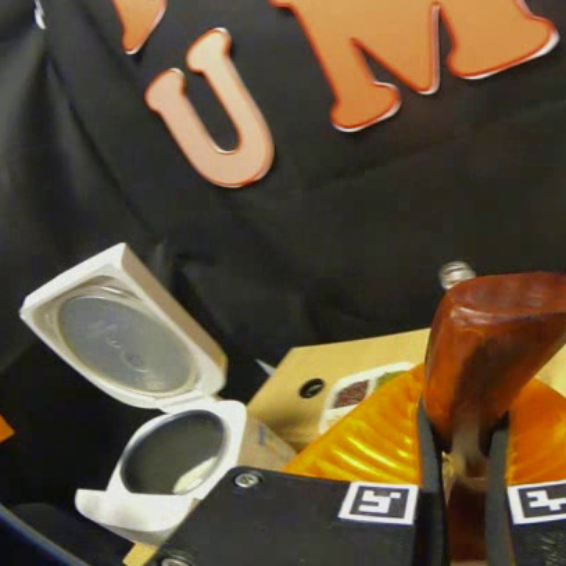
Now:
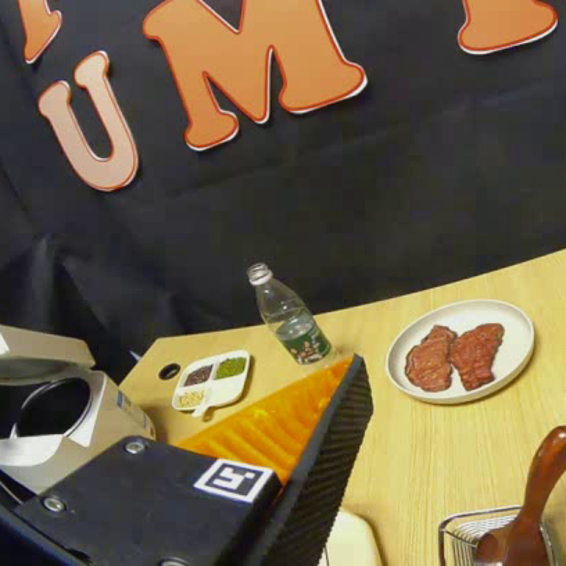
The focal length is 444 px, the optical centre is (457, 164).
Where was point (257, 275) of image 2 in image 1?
[453, 274]
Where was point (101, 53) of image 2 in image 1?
[220, 30]
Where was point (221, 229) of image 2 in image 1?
[378, 221]
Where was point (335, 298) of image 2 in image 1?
hidden
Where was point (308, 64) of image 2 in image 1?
[484, 21]
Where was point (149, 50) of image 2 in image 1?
[279, 21]
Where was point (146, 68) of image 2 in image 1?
[277, 42]
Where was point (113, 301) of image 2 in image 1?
[241, 310]
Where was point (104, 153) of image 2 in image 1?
[230, 144]
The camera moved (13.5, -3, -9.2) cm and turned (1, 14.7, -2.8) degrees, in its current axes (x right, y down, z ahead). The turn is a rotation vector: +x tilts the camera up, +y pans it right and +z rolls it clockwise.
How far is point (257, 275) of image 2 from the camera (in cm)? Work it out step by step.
Same point in image 1: (453, 274)
Lens distortion: too large to triangulate
Depth ≈ 50.5 cm
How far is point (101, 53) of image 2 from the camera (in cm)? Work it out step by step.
Same point in image 1: (220, 30)
Lens distortion: too large to triangulate
Depth ≈ 62.3 cm
